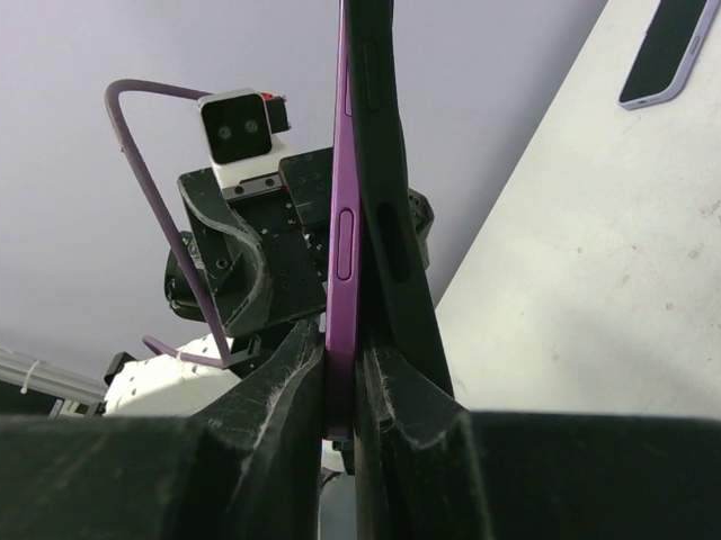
Input: The spot at column 374, row 143 closer than the spot at column 230, row 101?
Output: yes
Input: Can you tell me which is farther away, the spot at column 247, row 160 or the spot at column 506, row 82?
Output: the spot at column 506, row 82
Input: Range to the spot at column 167, row 36?
Output: around 63.6 centimetres
Input: Distance of the spot at column 139, row 500 relative to the spot at column 167, row 36?
Output: around 72.9 centimetres
Input: What is the distance between the camera and the spot at column 139, row 500?
Output: around 2.9 centimetres
